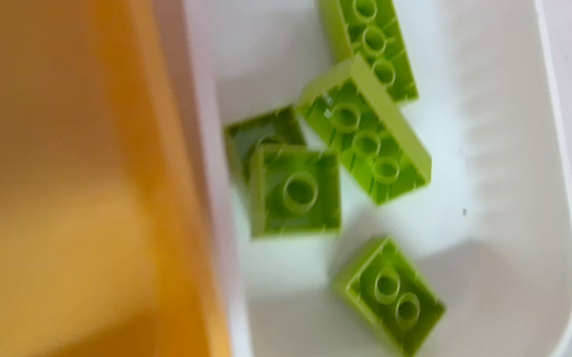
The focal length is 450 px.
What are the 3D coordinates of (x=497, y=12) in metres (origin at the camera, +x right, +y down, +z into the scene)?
(0.113, -0.084, 0.223)

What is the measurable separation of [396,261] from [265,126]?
85 mm

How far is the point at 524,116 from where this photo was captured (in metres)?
0.213

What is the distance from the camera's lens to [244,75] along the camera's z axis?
22.1 centimetres

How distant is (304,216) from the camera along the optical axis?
0.180 meters

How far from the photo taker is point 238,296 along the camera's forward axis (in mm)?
149

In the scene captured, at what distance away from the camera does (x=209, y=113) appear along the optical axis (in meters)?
0.152

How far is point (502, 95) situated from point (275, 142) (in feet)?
0.410

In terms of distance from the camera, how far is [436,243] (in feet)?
0.793

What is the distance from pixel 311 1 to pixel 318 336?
0.156 metres

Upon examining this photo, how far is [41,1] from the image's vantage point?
203 mm

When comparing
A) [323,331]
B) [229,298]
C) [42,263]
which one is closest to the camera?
[229,298]

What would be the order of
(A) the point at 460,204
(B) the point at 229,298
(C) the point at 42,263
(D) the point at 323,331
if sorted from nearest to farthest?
(B) the point at 229,298 < (C) the point at 42,263 < (D) the point at 323,331 < (A) the point at 460,204

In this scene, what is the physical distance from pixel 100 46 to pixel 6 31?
0.030 m

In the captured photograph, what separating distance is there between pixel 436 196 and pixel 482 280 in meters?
0.053

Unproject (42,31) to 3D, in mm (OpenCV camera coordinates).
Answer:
(-89, -53, 202)

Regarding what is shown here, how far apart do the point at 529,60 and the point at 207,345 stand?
18.6 cm

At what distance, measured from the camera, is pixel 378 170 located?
21.0cm

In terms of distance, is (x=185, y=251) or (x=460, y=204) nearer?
(x=185, y=251)

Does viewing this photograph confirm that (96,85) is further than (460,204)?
No

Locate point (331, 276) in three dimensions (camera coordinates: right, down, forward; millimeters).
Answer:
(24, 45, 223)

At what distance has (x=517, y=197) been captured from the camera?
0.223 m
